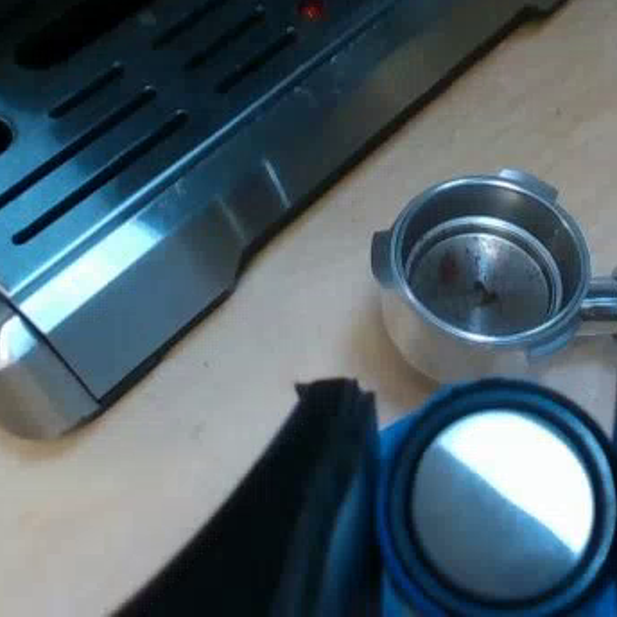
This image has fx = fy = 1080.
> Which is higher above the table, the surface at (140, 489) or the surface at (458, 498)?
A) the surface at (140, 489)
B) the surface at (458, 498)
B
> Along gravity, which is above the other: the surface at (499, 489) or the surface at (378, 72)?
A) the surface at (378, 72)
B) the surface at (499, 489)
B
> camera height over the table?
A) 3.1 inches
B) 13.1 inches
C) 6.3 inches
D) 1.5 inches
B
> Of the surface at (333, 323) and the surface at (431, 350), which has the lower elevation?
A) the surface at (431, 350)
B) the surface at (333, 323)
B
